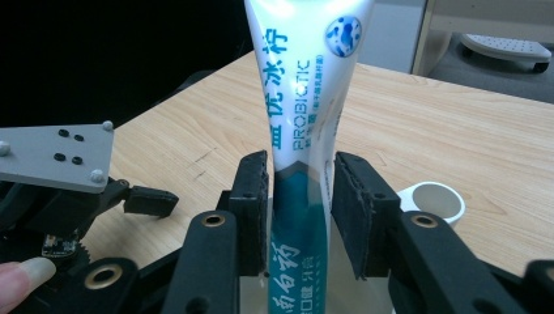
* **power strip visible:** no
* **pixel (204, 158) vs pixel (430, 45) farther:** pixel (430, 45)
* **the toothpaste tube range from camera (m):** 0.075
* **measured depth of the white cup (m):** 0.132
